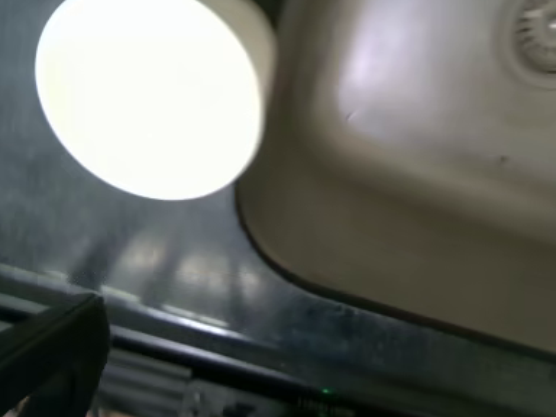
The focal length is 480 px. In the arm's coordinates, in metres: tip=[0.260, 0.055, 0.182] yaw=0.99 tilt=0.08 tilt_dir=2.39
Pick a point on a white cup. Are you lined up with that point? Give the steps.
White cup: pixel (149, 89)
Spot straight below the gripper: (338, 101)
Offset right in the picture ≈ -0.063 m
Offset up in the picture ≈ 0.029 m
Picture right, in the arm's axes = (cos(yaw), sin(yaw)) = (cos(0.99), sin(0.99)) = (0.549, 0.836)
Picture up, in the arm's axes = (-sin(yaw), cos(yaw)) = (-0.836, 0.549)
Move = offset right · picture right + offset up · picture up = -0.063 · (0.549, 0.836) + 0.029 · (-0.836, 0.549) = (-0.059, -0.037) m
New position = tip + move = (0.260, 0.055) + (-0.059, -0.037) = (0.201, 0.018) m
Distance to move = √((-0.059)² + (-0.037)²) = 0.070 m
Lined up (within 0.02 m)? 0.070 ≥ 0.02, so no
